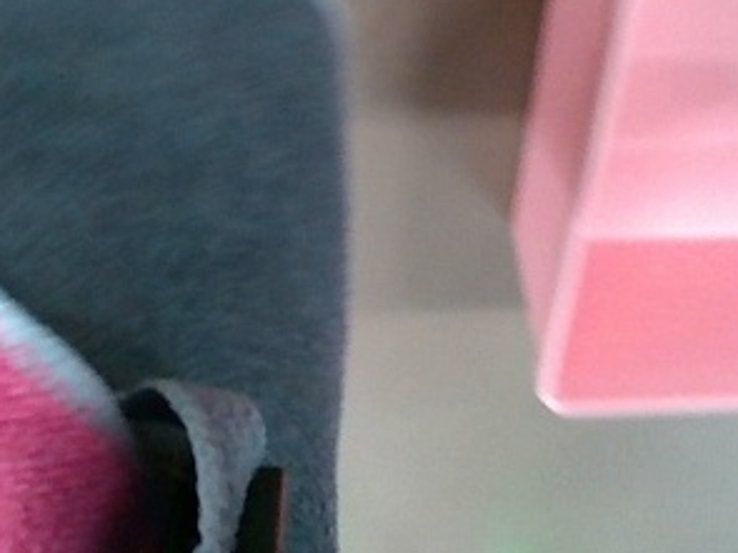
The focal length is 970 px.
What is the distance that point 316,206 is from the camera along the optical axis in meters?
0.215

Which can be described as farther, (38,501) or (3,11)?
(3,11)

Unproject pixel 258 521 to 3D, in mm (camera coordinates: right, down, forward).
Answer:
(-16, 35, 143)

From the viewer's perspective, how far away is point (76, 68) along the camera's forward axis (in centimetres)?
19.7

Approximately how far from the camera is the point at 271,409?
0.189 m

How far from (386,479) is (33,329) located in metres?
0.472

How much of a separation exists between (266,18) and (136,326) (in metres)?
0.072

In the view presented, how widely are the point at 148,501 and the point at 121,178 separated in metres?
0.083

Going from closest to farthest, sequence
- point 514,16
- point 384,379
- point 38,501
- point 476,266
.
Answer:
1. point 38,501
2. point 514,16
3. point 476,266
4. point 384,379

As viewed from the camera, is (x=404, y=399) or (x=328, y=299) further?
(x=404, y=399)

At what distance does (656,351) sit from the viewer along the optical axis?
0.433 meters

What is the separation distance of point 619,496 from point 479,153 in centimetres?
28.7

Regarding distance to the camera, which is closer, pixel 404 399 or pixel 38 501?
pixel 38 501

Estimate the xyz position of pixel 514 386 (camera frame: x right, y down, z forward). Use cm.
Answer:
(7.9, 5.9, 55.2)

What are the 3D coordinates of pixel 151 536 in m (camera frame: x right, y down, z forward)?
(-0.031, 0.037, 0.140)

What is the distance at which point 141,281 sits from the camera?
0.645ft

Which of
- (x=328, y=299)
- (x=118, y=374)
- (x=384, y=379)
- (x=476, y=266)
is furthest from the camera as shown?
(x=384, y=379)

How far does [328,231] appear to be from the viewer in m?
0.216

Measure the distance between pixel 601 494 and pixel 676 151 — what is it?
258mm

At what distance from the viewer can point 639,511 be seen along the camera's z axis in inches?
25.31

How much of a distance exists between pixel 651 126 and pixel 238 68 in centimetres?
28.6

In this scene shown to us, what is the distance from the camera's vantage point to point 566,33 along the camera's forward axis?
367 mm

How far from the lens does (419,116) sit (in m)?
0.428
